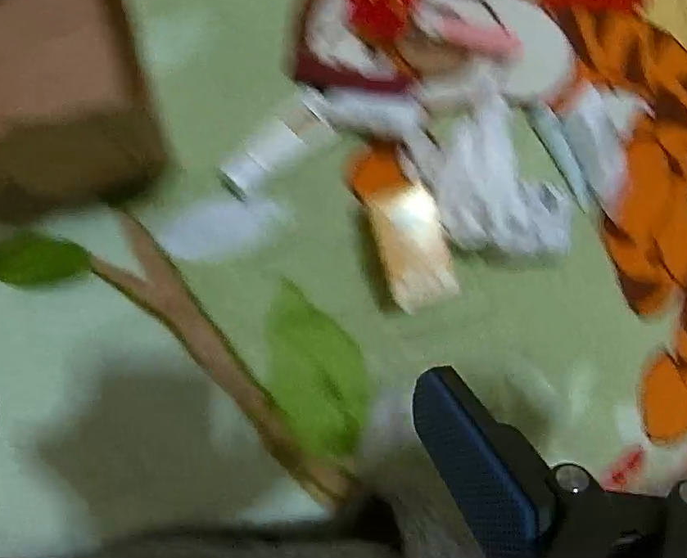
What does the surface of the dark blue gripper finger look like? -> It has a fine, dotted or grid-like texture.
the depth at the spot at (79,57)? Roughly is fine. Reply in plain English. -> Looks like 296mm.
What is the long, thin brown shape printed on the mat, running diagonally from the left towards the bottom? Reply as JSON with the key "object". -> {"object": "printed tree branch"}
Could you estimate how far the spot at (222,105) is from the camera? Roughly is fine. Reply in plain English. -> Roughly 320mm from the viewpoint.
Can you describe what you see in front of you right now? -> I'm looking at a pale green surface printed with colorful pictures, with a cluster of small items and crumpled white material near the top. A brown, box-like object sits in the upper left corner, and part of a gripper shows at the lower right. The view is rather blurry.
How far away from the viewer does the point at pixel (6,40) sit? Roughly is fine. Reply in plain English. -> 278mm or so.
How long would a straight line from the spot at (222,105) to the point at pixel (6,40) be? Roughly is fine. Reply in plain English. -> About 175mm.
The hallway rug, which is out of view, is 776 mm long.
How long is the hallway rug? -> 776 mm
